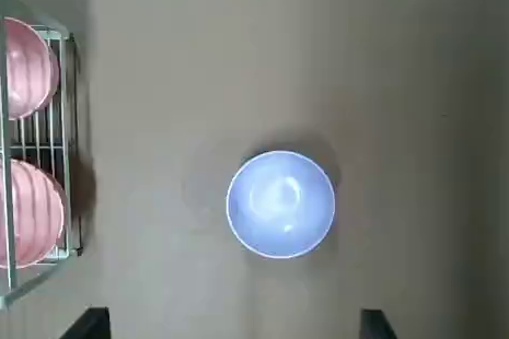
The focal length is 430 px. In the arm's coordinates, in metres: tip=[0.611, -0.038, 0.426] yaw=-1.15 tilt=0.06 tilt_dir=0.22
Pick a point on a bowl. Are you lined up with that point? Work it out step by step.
Bowl: at (281, 199)
Going straight down, the gripper lands at: (255, 196)
Error right in the image: about 0.036 m
Error up in the image: about -0.004 m
Image right, in the arm's axes = (cos(yaw), sin(yaw)) = (cos(-1.15), sin(-1.15)) = (0.408, -0.913)
Image up, in the arm's axes = (-sin(yaw), cos(yaw)) = (0.913, 0.408)
Move = error right * image right + error up * image up = 0.036 * (0.408, -0.913) + (-0.004) * (0.913, 0.408) = (0.011, -0.035) m
Target = tip + move = (0.611, -0.038) + (0.011, -0.035) = (0.622, -0.073) m
Length of the move = sqrt(0.011^2 + (-0.035)^2) = 0.037 m
Lined up (within 0.02 m)? 0.037 >= 0.02, so no
